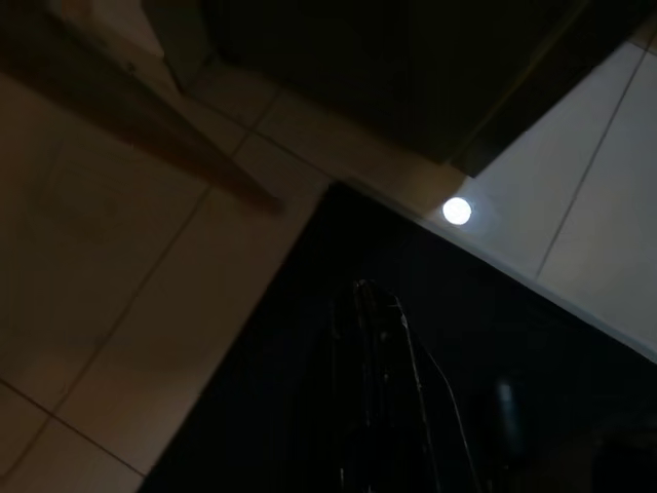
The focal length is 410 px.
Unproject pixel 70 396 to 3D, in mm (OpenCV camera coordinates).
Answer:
(-429, 247, 674)

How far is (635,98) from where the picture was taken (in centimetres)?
80.4

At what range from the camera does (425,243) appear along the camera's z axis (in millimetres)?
725

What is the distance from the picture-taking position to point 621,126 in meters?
0.788

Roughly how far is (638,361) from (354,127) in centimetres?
63.5

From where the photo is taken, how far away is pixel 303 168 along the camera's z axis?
0.764 metres

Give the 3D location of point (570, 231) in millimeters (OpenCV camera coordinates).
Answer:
(433, -29, 733)

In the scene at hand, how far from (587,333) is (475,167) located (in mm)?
337

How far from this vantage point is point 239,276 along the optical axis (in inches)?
28.24

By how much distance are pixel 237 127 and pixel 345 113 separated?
0.209m

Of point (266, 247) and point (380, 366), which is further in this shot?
point (266, 247)

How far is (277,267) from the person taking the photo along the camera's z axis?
71.9 cm

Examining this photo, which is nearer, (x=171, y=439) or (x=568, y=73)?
(x=568, y=73)

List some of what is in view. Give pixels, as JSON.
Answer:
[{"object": "black floor mat", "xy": [277, 354]}]

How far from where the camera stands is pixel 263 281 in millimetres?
714

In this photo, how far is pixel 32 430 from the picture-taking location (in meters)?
0.660

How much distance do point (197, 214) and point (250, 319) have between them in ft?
0.709

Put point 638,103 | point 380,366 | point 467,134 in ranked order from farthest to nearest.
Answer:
point 638,103 > point 467,134 > point 380,366
